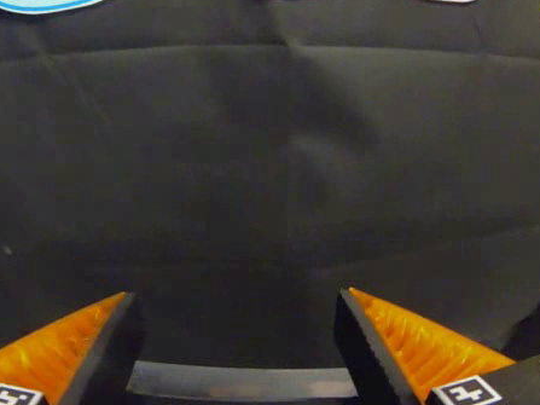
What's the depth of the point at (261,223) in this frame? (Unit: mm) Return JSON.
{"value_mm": 598}
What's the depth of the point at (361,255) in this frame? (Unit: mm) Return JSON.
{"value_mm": 661}
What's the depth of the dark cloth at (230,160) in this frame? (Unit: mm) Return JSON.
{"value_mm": 537}
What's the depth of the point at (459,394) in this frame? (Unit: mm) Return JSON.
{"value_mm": 77}
